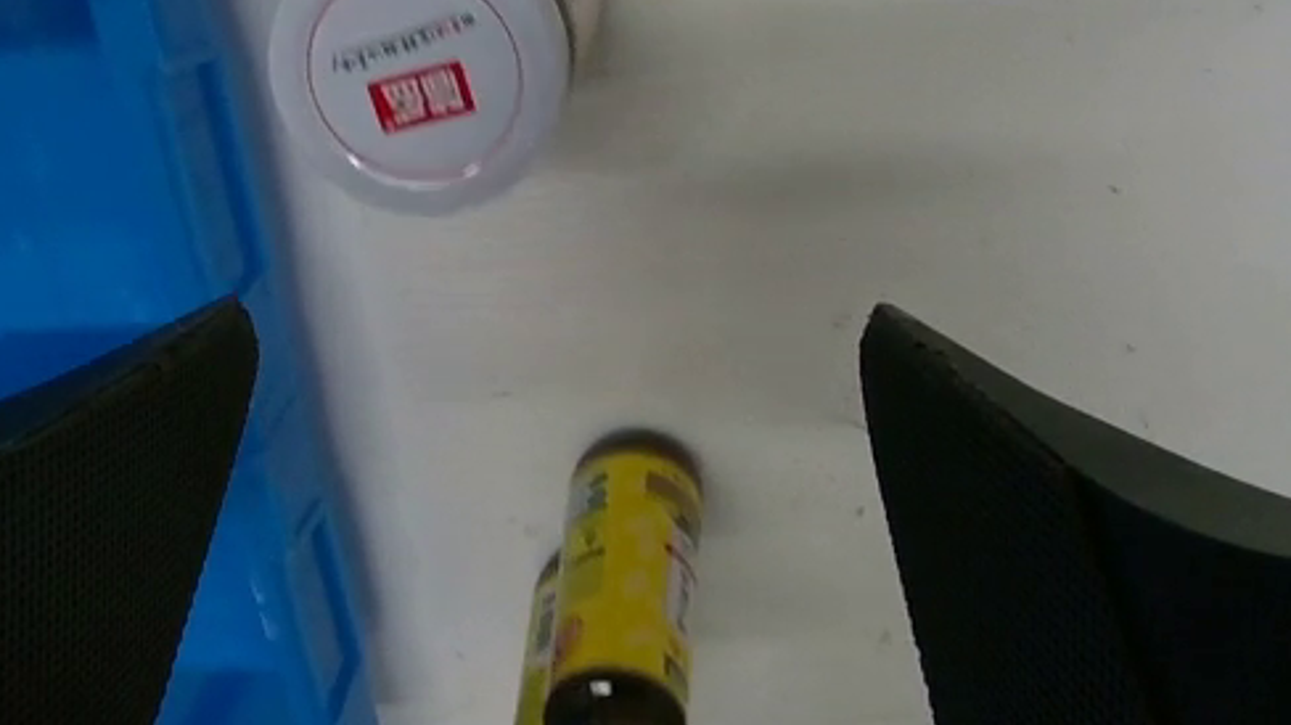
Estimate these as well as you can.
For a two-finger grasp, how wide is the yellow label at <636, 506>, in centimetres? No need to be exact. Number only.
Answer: 4
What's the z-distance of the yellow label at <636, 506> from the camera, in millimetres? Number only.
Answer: 313
